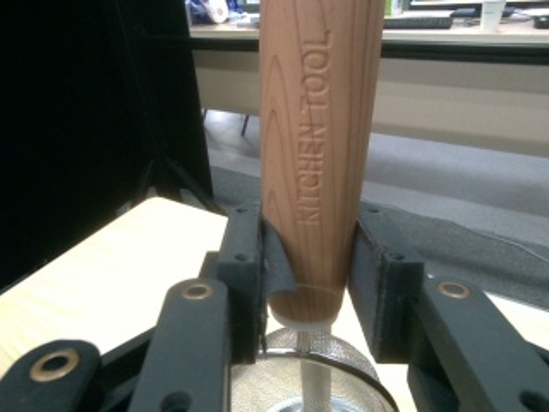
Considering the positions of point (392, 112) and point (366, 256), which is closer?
point (366, 256)

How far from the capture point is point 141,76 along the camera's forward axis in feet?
3.900

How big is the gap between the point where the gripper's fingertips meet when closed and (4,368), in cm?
46.8

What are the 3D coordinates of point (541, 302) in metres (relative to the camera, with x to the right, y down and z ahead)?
(0.833, 0.303, 1.162)

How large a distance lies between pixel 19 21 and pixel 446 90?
50.71 inches

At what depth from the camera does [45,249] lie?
1.112 metres

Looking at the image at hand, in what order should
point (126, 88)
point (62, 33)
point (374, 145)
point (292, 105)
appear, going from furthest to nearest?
point (374, 145), point (126, 88), point (62, 33), point (292, 105)

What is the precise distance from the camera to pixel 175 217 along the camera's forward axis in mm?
629

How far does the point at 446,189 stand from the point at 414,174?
0.178 meters

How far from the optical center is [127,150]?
1.302 m

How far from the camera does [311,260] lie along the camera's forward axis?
0.303ft

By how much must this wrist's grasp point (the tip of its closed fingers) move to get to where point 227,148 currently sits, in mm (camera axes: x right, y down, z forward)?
(-273, -331, 1982)

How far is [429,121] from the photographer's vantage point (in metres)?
1.365

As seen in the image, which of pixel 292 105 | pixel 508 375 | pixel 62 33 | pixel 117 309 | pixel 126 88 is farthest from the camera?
pixel 126 88

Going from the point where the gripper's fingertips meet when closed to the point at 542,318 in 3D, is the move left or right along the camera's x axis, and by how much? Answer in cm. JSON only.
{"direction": "right", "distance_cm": 29.4}

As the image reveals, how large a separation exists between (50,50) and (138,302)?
0.879 meters

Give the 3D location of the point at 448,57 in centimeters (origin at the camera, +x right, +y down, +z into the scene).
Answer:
(50.0, -42.6, 106.9)

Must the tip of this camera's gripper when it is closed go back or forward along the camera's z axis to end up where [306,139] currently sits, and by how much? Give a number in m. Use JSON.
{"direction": "back", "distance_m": 0.031}

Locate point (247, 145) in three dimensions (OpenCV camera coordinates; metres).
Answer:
(-0.150, -0.345, 2.113)

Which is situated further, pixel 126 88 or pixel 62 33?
pixel 126 88

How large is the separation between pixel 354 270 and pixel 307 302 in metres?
0.015

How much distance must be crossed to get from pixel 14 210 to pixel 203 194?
1.948 feet

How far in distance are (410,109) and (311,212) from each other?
141.1cm

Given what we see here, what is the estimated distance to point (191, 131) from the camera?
132.6 centimetres

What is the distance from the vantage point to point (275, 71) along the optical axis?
0.079 m

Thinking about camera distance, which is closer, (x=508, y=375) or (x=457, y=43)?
(x=508, y=375)

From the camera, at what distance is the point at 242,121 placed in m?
2.383
